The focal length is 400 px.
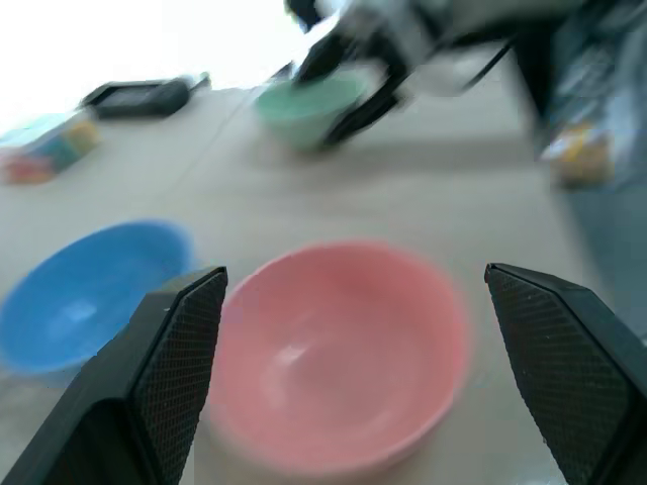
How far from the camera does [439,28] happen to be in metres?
0.297

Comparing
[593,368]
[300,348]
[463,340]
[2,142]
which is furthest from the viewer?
[2,142]

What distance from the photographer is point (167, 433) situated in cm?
6.6

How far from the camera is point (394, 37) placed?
306mm

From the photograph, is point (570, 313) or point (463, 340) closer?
point (570, 313)

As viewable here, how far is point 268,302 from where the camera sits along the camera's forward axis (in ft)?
0.843

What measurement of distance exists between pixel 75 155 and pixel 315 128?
0.400 m

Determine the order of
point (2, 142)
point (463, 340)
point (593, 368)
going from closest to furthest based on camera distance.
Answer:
1. point (593, 368)
2. point (463, 340)
3. point (2, 142)

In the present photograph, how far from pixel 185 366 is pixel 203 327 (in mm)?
12

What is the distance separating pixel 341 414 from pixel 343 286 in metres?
0.077

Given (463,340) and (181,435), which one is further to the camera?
(463,340)

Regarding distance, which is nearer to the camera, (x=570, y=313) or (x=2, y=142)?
(x=570, y=313)

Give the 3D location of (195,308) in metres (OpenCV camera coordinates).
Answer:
(-0.025, 0.013, 0.079)

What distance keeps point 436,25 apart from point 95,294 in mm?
336

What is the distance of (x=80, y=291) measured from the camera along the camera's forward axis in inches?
12.14

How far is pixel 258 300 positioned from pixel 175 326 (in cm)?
18.5

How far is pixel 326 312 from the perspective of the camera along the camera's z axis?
0.262 m

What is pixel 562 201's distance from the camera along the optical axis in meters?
0.321

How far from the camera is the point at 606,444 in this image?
0.062m

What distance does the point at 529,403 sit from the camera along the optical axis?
3.36 inches

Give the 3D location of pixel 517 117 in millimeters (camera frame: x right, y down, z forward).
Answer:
(210, -140, 430)

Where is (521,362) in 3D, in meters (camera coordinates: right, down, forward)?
(0.044, 0.026, 0.088)

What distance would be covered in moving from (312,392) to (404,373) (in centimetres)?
5.4
